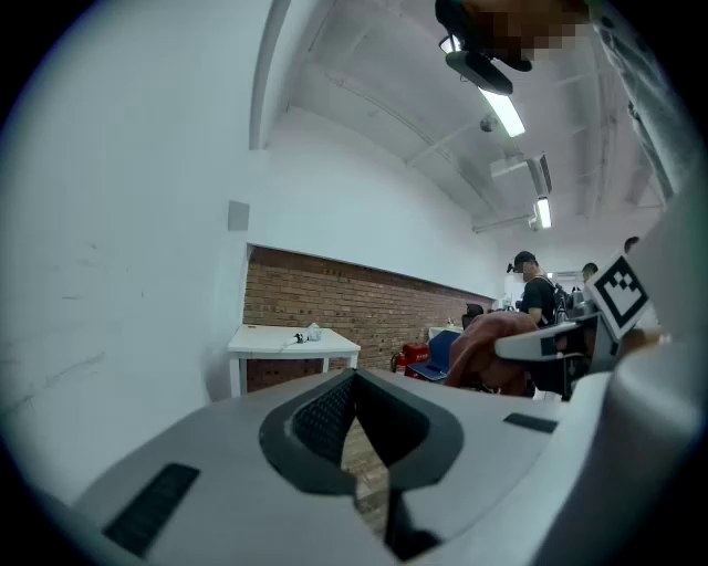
(1) How much more distant than point column 230, row 321 is point column 329, row 329 in m? Leave out the unit.
Solution: 0.50
(2) Point column 284, row 333 — depth in m? Leave out the unit.
Solution: 1.23
(3) Is point column 475, row 310 further back in the scene than point column 205, row 306?
Solution: yes
(4) Between point column 381, row 161 and point column 476, row 221, which is at greater depth?
Solution: point column 476, row 221
(5) For the log: distance between point column 475, row 310 and point column 205, row 306 in m? Leave out the unit.
Solution: 2.80
